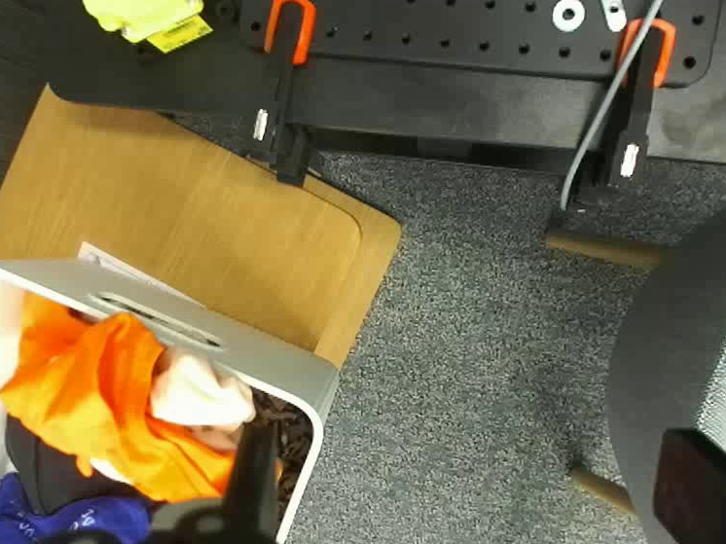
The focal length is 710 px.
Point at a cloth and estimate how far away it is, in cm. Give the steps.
Position in the image: (74, 392)
Opposite edges: (100, 464), (148, 331)
Apparent size = sqrt((148 - 100)**2 + (464 - 331)**2) = 141 px
Actual size ~ 9.4 cm
Distance = focal length * actual size / apparent size = 710 * 9.4 / 141 = 47.3 cm
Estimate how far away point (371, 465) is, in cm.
131.9
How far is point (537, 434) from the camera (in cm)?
126.3
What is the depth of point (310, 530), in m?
1.36
